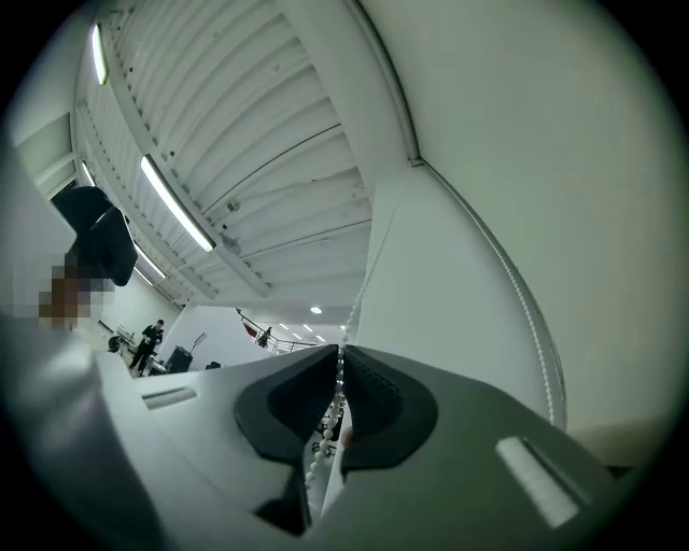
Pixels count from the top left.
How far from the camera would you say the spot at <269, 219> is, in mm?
About 1385 millimetres.
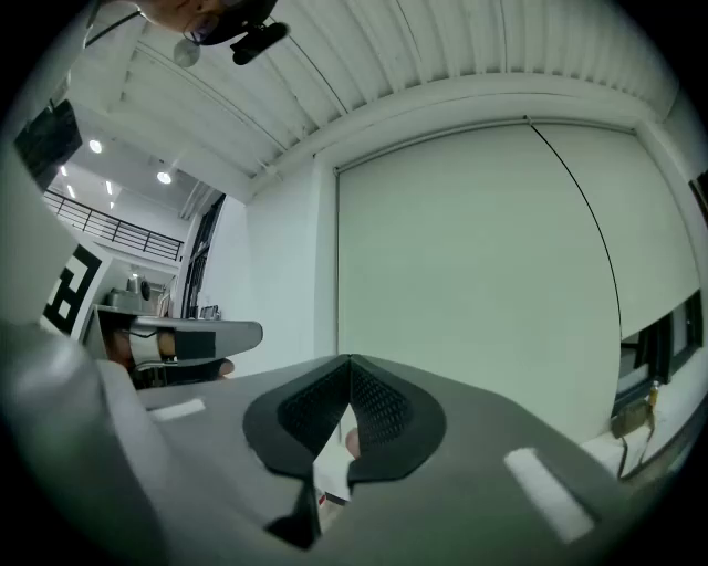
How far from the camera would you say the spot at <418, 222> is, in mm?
About 889 millimetres.
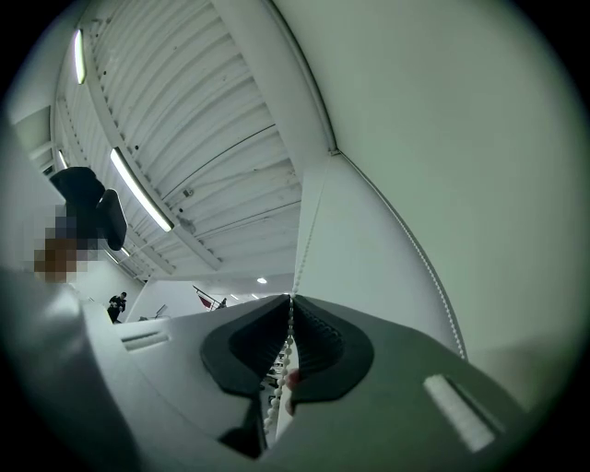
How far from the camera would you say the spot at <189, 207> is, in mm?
About 1484 millimetres.
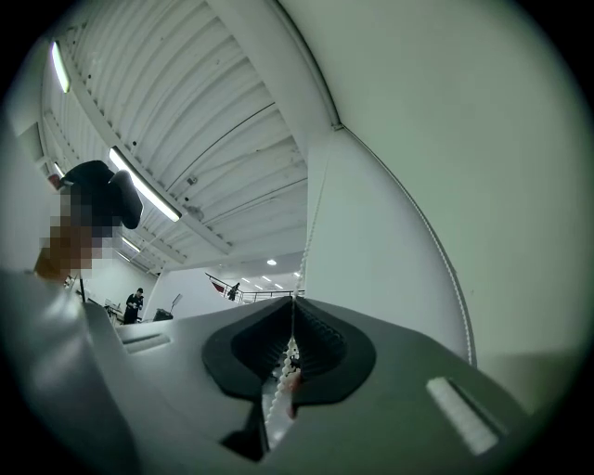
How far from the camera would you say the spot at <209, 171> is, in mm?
About 1246 millimetres.
